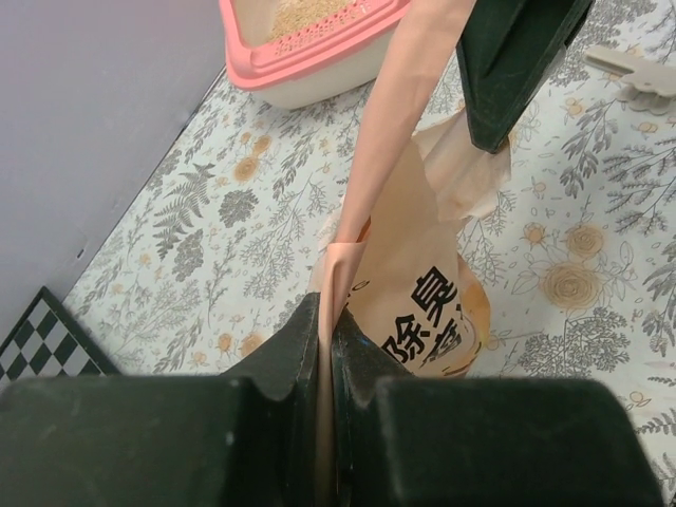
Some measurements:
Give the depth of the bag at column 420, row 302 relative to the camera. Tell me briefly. Close to 7.1 inches.
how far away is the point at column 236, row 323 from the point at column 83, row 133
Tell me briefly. Roughly 15.0 inches.
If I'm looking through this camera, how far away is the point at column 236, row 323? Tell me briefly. Looks like 18.4 inches.
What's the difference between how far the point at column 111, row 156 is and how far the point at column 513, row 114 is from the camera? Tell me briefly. Estimated 17.0 inches.
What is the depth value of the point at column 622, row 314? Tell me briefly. 12.3 inches.
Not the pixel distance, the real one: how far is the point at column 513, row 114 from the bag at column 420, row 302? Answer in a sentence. That's roughly 4.3 inches.
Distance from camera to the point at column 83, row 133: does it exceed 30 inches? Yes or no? no
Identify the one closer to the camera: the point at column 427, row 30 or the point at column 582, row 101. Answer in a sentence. Pretty sure it's the point at column 427, row 30.
